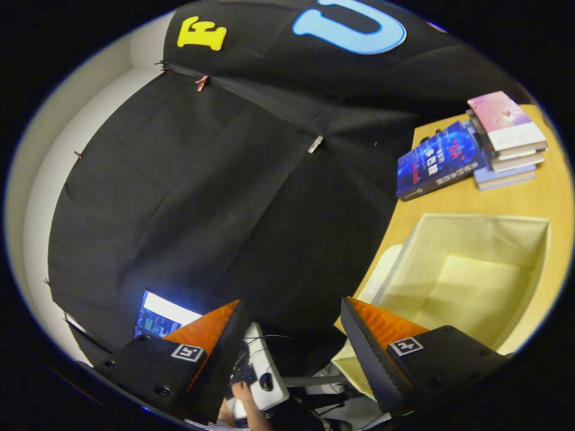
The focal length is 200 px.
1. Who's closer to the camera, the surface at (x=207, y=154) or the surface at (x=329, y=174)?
the surface at (x=207, y=154)
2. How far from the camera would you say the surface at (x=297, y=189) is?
approx. 865 mm
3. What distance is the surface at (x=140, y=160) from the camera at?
approx. 687 mm
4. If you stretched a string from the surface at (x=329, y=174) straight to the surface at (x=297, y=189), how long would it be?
approx. 186 mm
